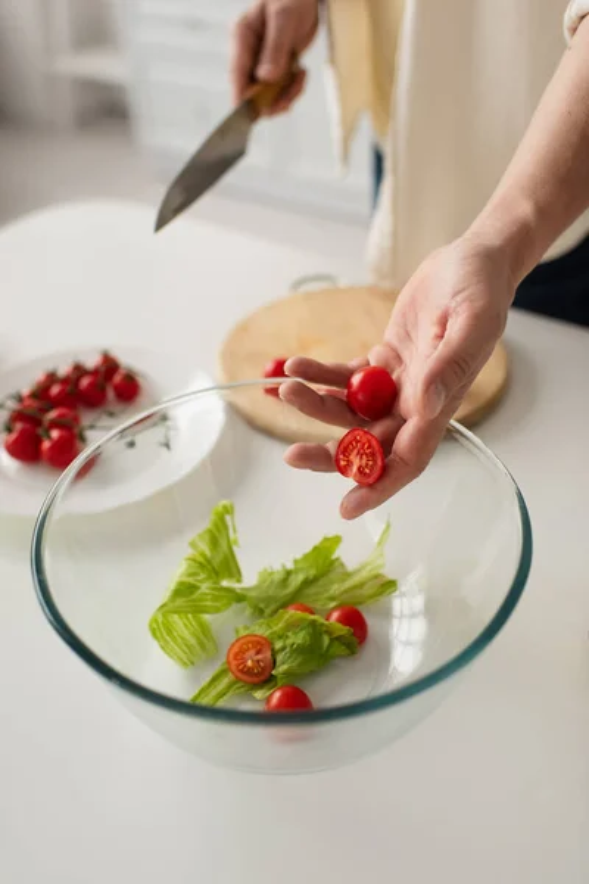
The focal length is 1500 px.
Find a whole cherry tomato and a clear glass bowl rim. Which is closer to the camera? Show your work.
Whole cherry tomato: pixel (371, 392), depth ≈ 88.4 cm
Clear glass bowl rim: pixel (256, 715), depth ≈ 68.9 cm
Comparison: 68.9 < 88.4
Closer: clear glass bowl rim
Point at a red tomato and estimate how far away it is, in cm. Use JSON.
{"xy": [360, 457], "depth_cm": 85.6}
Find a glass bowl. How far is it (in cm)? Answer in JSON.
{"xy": [276, 526], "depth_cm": 93.5}
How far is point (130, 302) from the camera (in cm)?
120.5
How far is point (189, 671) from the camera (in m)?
0.84
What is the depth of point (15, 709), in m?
0.84
